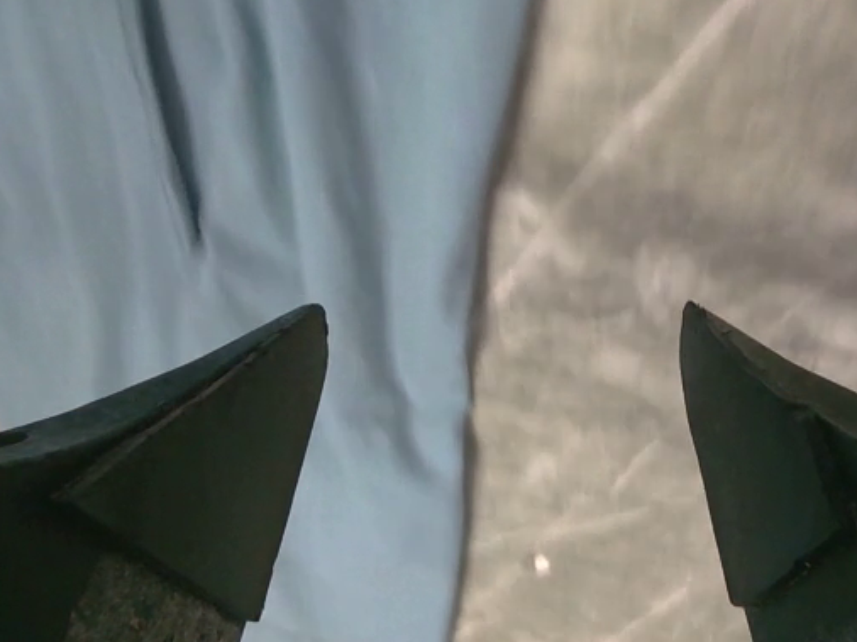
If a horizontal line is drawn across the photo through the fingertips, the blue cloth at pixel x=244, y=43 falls above it.
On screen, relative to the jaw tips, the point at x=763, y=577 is lower.
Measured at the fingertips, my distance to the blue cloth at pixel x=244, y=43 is 132 millimeters.
